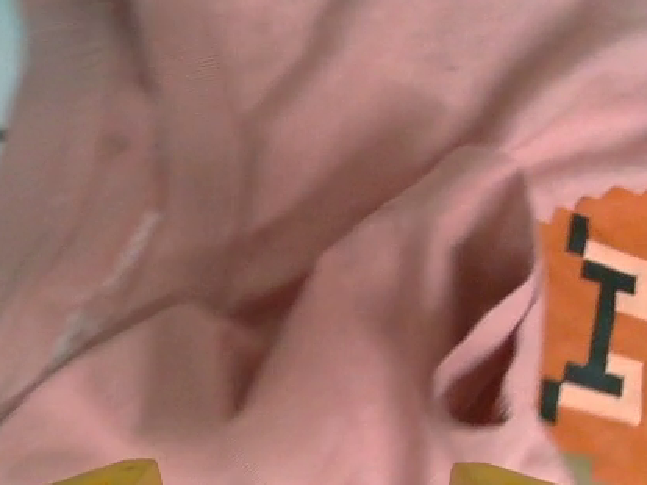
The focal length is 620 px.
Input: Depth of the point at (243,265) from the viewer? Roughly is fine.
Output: The point at (243,265) has a depth from the camera of 7 inches.
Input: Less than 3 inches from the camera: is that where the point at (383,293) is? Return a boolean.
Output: False
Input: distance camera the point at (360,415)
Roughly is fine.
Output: Measured from the camera, the point at (360,415) is 6 inches away.
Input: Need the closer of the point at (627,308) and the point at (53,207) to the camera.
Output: When the point at (627,308) and the point at (53,207) are compared by distance to the camera, the closer is the point at (53,207).
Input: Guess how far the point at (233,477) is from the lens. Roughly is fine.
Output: The point at (233,477) has a depth from the camera of 6 inches.
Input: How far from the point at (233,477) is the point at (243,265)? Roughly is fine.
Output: The direct distance between the point at (243,265) and the point at (233,477) works out to 2 inches.
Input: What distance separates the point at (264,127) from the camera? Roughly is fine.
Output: The range from the camera to the point at (264,127) is 7 inches.
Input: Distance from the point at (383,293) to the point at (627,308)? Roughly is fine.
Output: Straight-line distance, the point at (627,308) to the point at (383,293): 4 inches.
